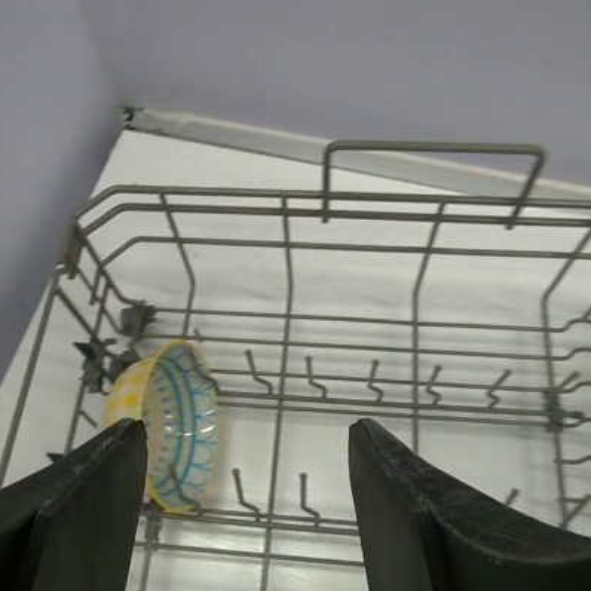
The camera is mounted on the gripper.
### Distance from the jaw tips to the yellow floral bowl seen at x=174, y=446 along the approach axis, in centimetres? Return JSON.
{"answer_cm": 15.7}

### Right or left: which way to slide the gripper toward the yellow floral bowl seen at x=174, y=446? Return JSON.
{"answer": "left"}

